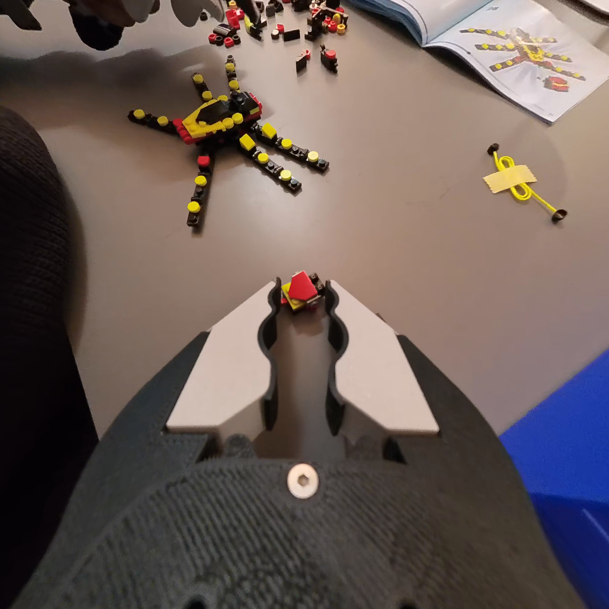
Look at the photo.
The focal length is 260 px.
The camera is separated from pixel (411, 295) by 16 cm.
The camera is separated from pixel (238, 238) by 18 cm.
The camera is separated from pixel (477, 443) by 6 cm.
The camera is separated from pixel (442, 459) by 6 cm.
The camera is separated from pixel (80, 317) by 16 cm.
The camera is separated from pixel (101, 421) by 14 cm.
